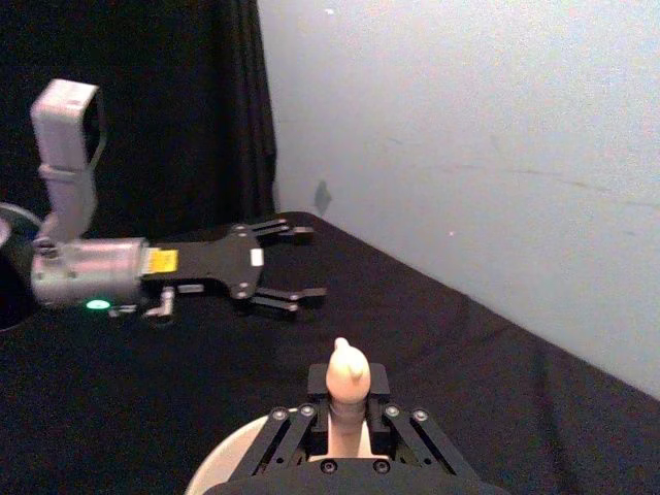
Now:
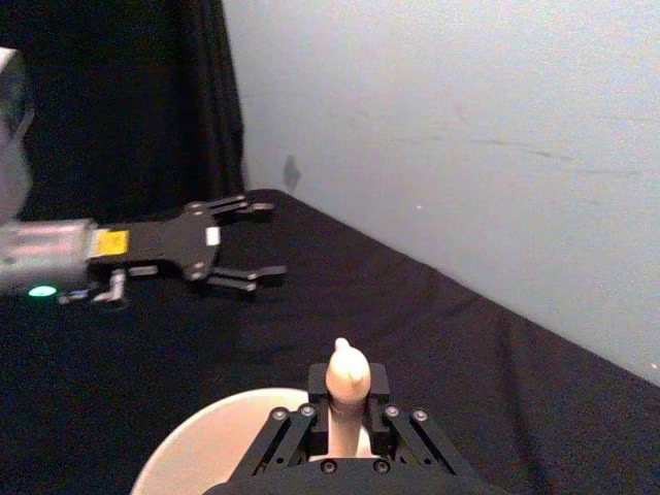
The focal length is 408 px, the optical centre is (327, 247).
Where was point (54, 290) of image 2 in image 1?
[108, 304]
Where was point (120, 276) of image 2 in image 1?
[170, 293]
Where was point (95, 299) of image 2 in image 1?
[146, 314]
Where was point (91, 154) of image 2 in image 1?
[132, 175]
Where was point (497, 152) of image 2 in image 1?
[532, 181]
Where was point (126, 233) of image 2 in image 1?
[176, 252]
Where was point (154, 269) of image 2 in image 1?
[201, 287]
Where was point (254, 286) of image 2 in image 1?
[296, 306]
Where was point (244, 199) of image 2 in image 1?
[285, 222]
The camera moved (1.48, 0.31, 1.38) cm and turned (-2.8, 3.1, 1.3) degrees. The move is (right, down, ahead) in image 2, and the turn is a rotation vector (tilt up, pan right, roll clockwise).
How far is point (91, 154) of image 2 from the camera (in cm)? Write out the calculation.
Same point in image 1: (132, 175)
Lens distortion: small
Corrected for the turn = (132, 175) rotated by (2.8, -3.1, -1.3) degrees = (100, 157)
Parallax in x = 100 - 91 = 9 px, too small to triangulate
Depth ≈ 83.6 cm
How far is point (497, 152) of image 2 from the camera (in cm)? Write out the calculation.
Same point in image 1: (532, 181)
Lens distortion: small
Corrected for the turn = (532, 181) rotated by (2.8, -3.1, -1.3) degrees = (505, 158)
Parallax in x = 505 - 497 = 8 px, too small to triangulate
Depth ≈ 41.8 cm
